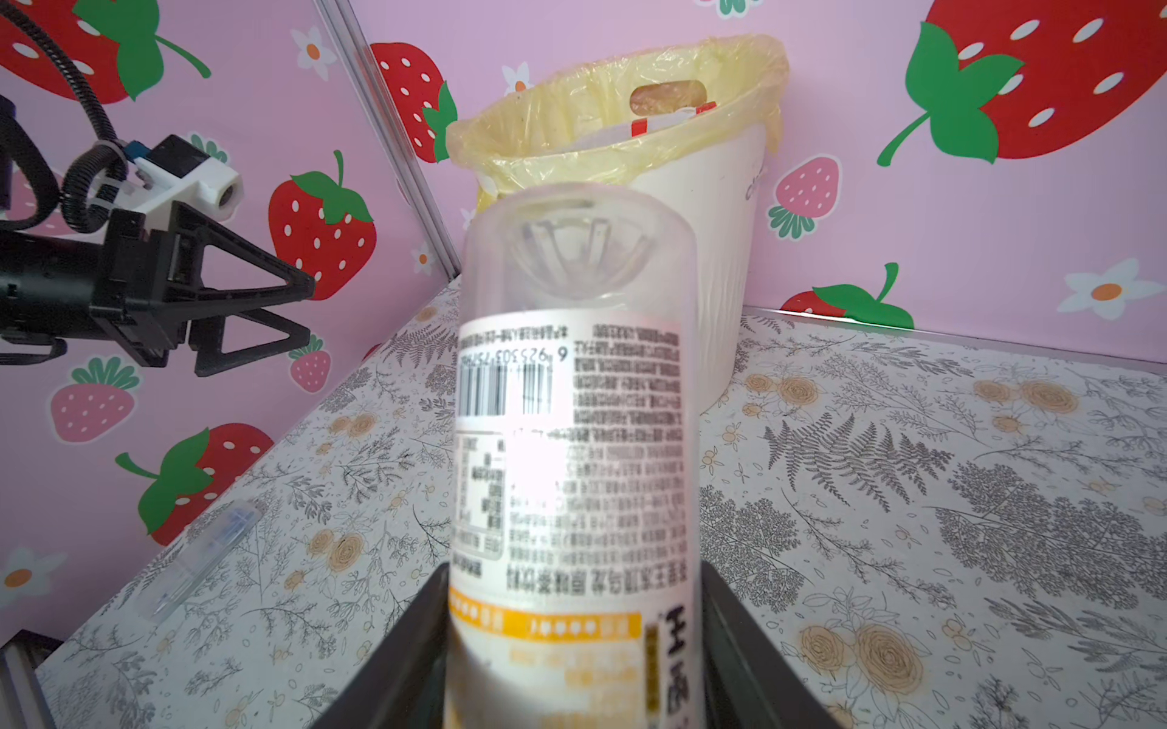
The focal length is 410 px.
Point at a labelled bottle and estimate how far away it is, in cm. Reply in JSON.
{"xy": [573, 548], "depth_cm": 6.7}
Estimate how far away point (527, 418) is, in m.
0.072
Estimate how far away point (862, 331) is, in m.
0.500
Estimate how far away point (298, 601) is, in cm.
41.6
